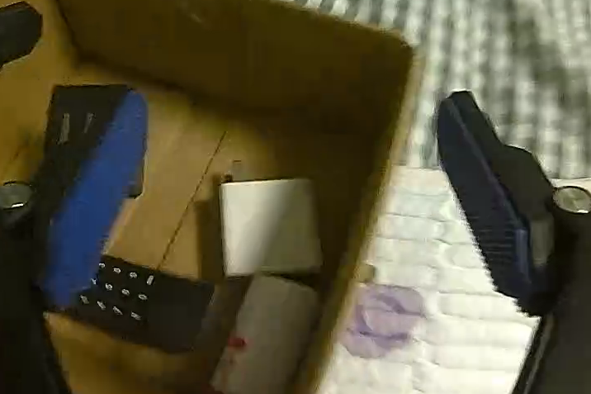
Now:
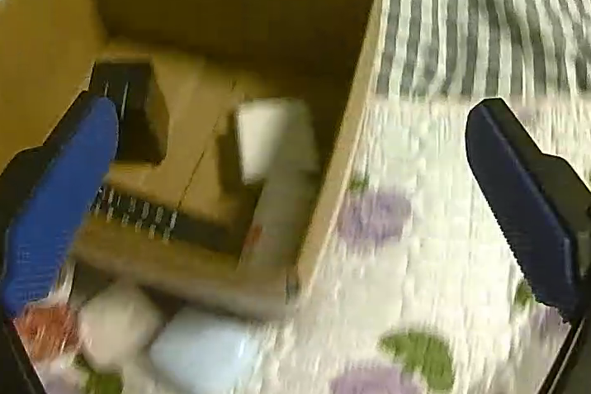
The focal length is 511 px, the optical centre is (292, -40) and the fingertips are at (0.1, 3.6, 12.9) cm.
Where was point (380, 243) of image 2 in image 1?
[385, 346]
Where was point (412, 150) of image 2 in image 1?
[431, 233]
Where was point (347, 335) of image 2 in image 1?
out of view
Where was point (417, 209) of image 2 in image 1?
[431, 307]
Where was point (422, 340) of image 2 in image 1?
out of view
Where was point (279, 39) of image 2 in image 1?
[283, 89]
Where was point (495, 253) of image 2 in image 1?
[514, 361]
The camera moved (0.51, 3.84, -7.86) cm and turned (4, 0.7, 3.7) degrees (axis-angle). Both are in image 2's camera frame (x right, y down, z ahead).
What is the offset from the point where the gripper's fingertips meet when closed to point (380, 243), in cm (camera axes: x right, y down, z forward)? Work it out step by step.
In image 1: (385, 346)
Lens distortion: too large to triangulate
Depth by eye ≈ 26.3 cm
Right of the camera ≈ 5.2 cm
Down from the camera ≈ 16.6 cm
Offset = (right, down, depth) - fingertips = (5.2, 16.6, 26.3) - (0.1, 3.6, 12.9) = (5.1, 13.0, 13.4) cm
Would closing now pinch that exact spot? no
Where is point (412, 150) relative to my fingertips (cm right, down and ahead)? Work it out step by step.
In image 1: (431, 233)
Lens distortion: too large to triangulate
Depth by eye ≈ 31.3 cm
Right of the camera ≈ 7.9 cm
Down from the camera ≈ 12.5 cm
Offset = (right, down, depth) - fingertips = (7.9, 12.5, 31.3) - (0.1, 3.6, 12.9) = (7.8, 8.9, 18.4) cm
Would closing now pinch that exact spot? no
